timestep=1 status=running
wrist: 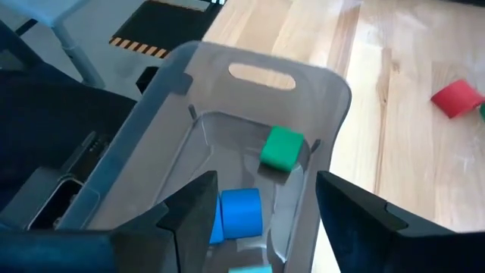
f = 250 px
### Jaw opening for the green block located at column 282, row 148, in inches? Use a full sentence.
The breadth of the green block located at column 282, row 148 is about 1.2 inches.

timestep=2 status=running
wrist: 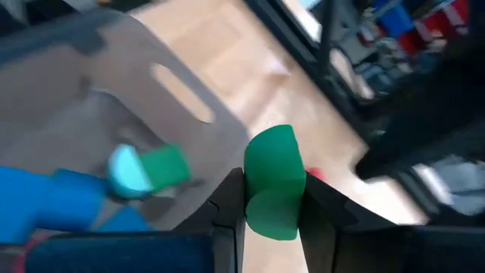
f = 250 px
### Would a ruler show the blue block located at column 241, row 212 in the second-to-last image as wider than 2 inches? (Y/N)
N.

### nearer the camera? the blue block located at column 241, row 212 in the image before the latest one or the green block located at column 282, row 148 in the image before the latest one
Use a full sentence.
Between the blue block located at column 241, row 212 in the image before the latest one and the green block located at column 282, row 148 in the image before the latest one, the one that comes first in depth is the blue block.

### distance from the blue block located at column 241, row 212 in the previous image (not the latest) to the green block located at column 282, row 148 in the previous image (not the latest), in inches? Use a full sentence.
The Euclidean distance from the blue block located at column 241, row 212 in the previous image (not the latest) to the green block located at column 282, row 148 in the previous image (not the latest) measures 2.5 inches.

